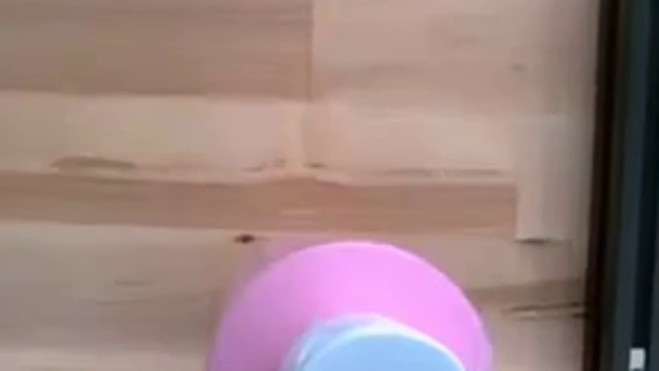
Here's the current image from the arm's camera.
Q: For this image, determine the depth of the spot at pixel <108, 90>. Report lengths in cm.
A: About 25.4 cm.
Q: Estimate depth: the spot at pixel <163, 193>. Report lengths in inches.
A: About 10.0 in.
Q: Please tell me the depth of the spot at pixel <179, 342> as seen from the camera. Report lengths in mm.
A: About 252 mm.
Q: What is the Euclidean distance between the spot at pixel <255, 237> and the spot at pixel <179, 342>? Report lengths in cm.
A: About 4.5 cm.
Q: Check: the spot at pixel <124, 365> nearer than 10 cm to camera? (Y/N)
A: N.
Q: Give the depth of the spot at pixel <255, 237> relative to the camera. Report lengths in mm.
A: About 259 mm.
